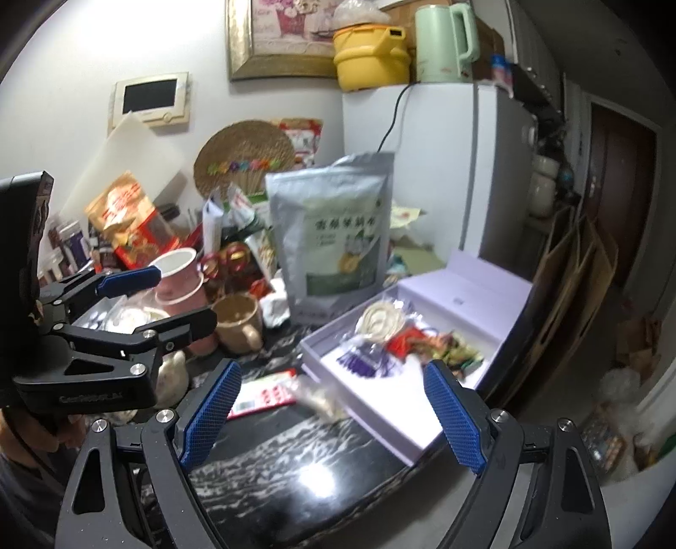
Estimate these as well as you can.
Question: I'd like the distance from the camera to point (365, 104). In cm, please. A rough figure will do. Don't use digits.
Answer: sixty-two centimetres

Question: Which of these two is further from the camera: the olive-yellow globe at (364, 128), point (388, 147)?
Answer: can't see any olive-yellow globe

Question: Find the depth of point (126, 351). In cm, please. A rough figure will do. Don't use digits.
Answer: nine centimetres

